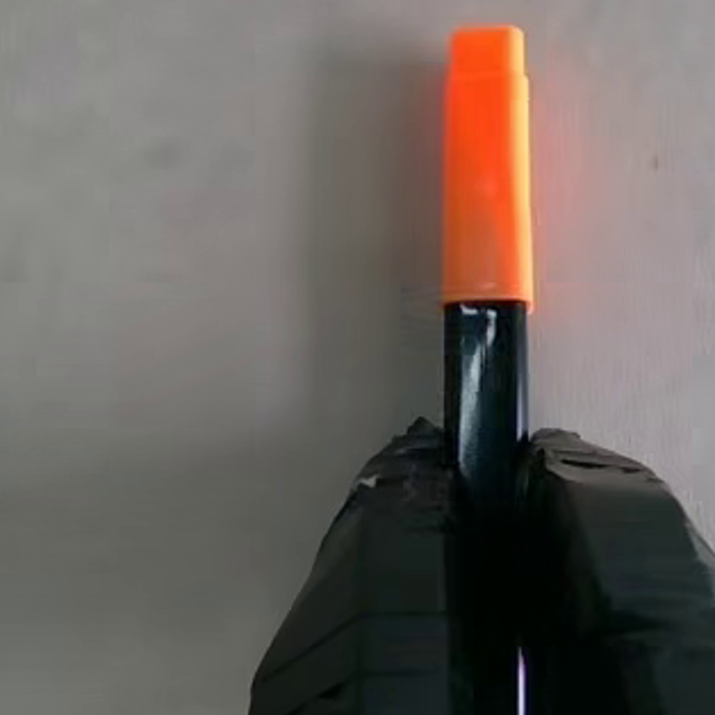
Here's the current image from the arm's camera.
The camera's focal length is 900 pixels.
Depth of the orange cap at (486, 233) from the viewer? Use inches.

The orange cap at (486, 233) sits about 4.0 in away.

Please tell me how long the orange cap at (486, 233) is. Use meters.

It's 0.032 m long.

